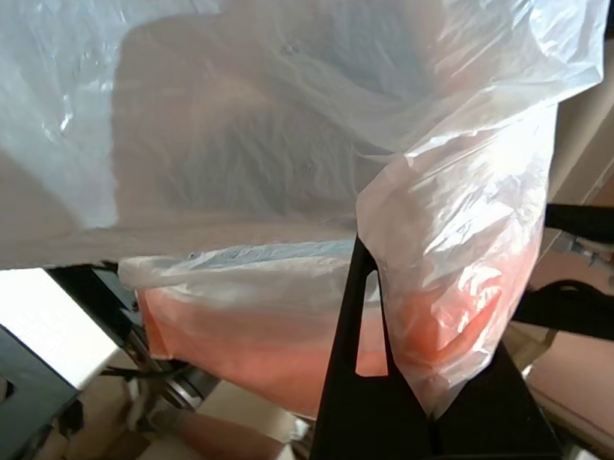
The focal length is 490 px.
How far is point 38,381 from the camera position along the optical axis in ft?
1.392

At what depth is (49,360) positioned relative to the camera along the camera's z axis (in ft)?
1.409

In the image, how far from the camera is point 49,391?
0.429 metres

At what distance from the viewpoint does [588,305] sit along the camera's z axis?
210 millimetres

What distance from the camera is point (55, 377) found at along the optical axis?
1.415 feet

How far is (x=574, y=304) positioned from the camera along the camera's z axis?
0.214m

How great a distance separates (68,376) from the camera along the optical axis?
17.25 inches

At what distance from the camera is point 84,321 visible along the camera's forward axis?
1.503ft
